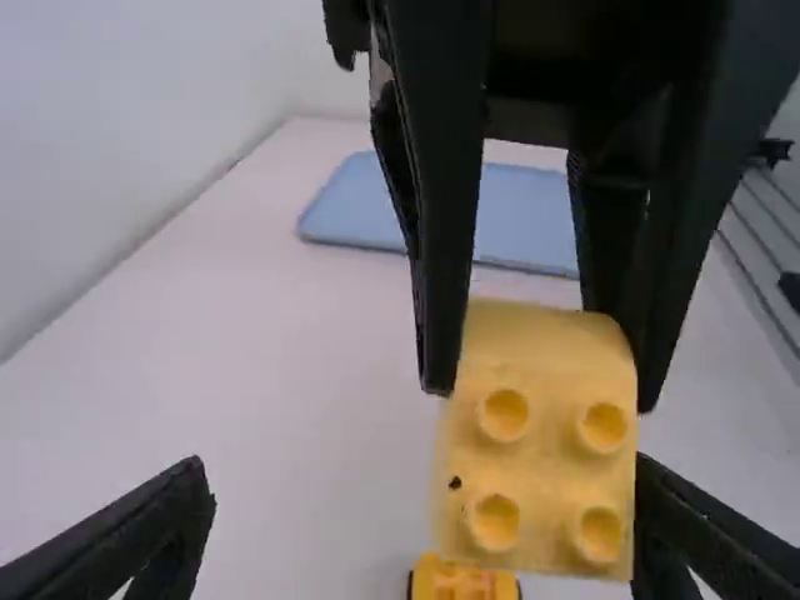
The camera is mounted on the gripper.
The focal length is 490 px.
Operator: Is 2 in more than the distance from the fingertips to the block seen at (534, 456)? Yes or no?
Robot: yes
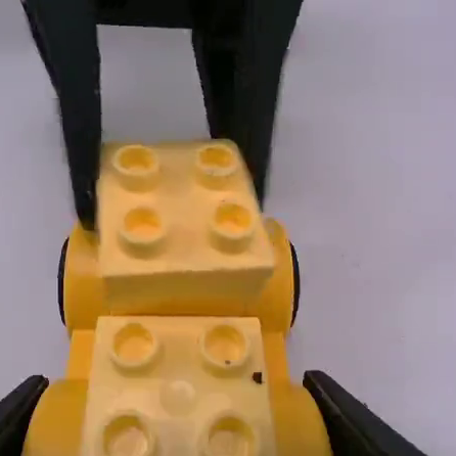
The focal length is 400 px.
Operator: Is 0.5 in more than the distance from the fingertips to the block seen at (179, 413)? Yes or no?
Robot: no
